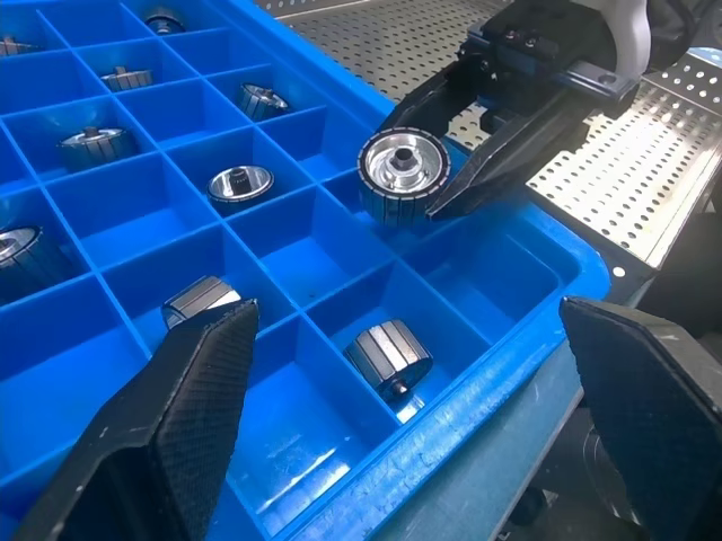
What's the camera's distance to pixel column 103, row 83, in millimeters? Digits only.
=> 257
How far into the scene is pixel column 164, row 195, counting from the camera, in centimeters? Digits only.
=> 24.4
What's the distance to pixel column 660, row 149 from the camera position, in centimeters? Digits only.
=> 45.6
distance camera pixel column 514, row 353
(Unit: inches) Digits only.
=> 6.7
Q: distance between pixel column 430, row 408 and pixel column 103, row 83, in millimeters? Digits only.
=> 258
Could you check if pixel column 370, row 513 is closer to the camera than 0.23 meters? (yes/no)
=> Yes
